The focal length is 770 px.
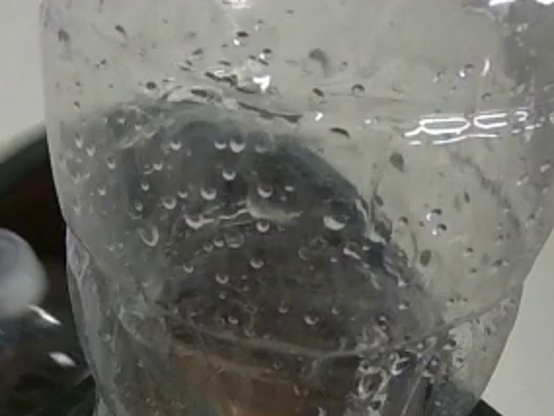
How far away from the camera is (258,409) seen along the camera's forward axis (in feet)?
0.352

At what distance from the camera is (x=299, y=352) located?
10.7 centimetres

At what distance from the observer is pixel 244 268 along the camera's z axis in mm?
109

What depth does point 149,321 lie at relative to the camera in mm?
110

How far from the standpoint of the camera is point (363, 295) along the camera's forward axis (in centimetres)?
10.9

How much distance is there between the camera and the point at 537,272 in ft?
2.312

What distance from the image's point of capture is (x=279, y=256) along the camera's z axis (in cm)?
11.0

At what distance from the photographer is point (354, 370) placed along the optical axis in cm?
10.8

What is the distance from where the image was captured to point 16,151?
0.716 feet
